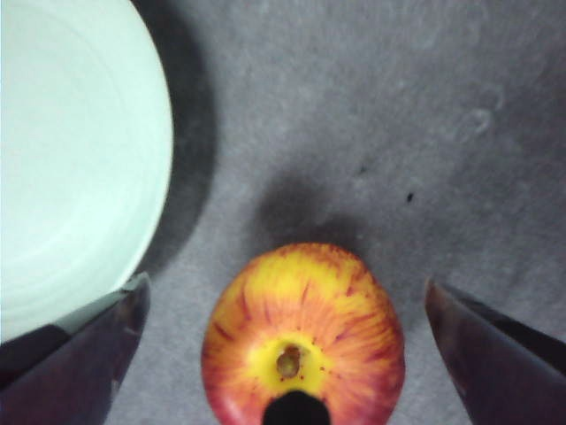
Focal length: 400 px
Q1. Say the depth of the spot at pixel column 225, row 25. A rough figure will do.
A1. 19 centimeters

Q2. What's the distance between the spot at pixel column 17, row 106 and the spot at pixel column 476, row 42? A rough figure will do.
A2. 21 centimeters

Q3. How far away from the viewer does the spot at pixel column 476, row 42 sit? A rough figure will do.
A3. 18 centimeters

Q4. Please tell me the depth of the spot at pixel column 221, row 27 as seen from the camera. A rough figure will do.
A4. 19 centimeters

Q5. Let me know whether the spot at pixel column 17, row 106 is farther from the camera than 50 centimeters. Reply YES or NO.
A5. NO

